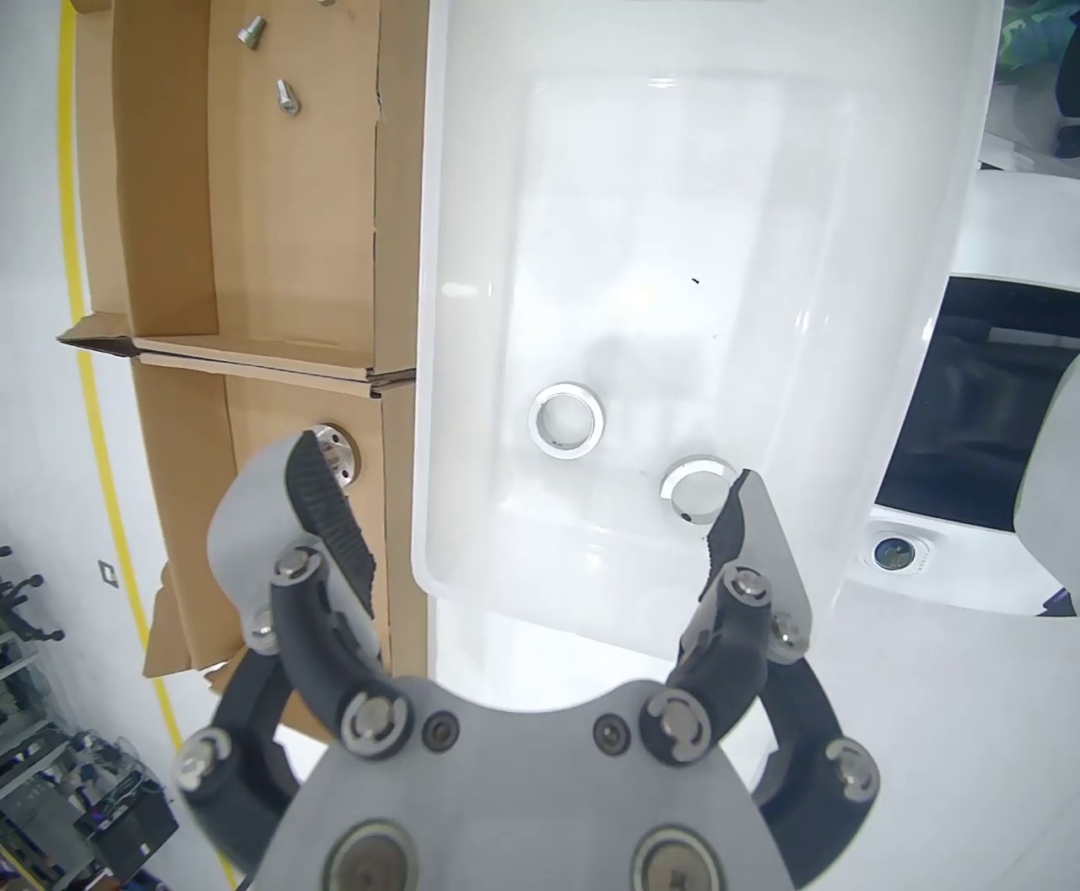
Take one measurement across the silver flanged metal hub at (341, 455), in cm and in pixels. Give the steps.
True size ≈ 5.0 cm
Edges: (324, 424), (354, 478)
Size in the image = √((354 − 324)² + (478 − 424)²) = 62 px
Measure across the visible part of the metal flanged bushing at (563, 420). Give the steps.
True size ≈ 4.9 cm
Edges: (528, 425), (603, 416)
Size in the image = √((603 − 528)² + (425 − 416)²) = 76 px
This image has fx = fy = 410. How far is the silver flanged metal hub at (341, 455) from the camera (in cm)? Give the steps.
Depth = focal length × true size ÷ size in the image = 410 × 5.0 ÷ 62 = 33.1 cm
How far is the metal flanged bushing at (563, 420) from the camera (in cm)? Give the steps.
Depth = focal length × true size ÷ size in the image = 410 × 4.9 ÷ 76 = 26.4 cm
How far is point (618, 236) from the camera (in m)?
0.234
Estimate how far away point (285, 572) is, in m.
0.079
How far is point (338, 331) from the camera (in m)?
0.303
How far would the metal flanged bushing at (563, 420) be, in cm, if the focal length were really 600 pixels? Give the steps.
Depth = focal length × true size ÷ size in the image = 600 × 4.9 ÷ 76 = 38.7 cm
